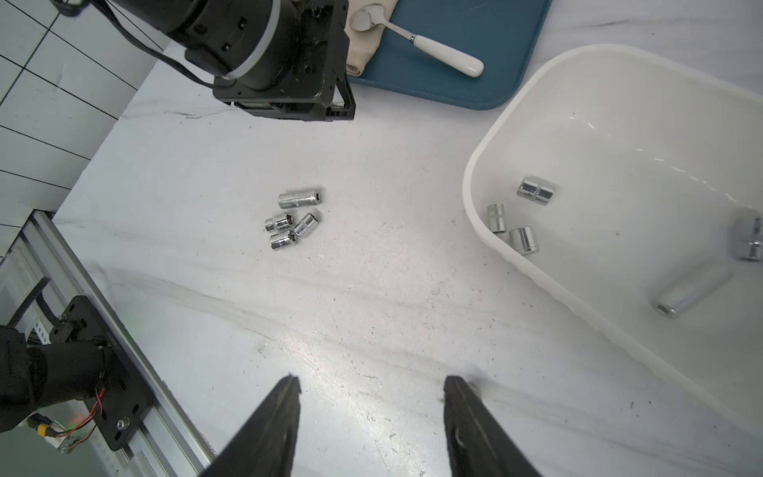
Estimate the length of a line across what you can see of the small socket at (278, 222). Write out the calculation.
Real size ≈ 3.3 cm
Endpoints: (265, 228), (292, 218)
Size in pixels = √((292 - 265)² + (228 - 218)²) = 29 px
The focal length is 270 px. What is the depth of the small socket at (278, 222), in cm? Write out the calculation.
Distance from the camera = focal length · real size / size in pixels = 270 · 3.3 / 29 = 30.7 cm
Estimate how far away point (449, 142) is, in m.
0.282
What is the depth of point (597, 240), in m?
0.228
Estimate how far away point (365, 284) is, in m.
0.277
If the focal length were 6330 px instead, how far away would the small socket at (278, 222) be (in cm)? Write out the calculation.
Distance from the camera = focal length · real size / size in pixels = 6330 · 3.3 / 29 = 720.3 cm
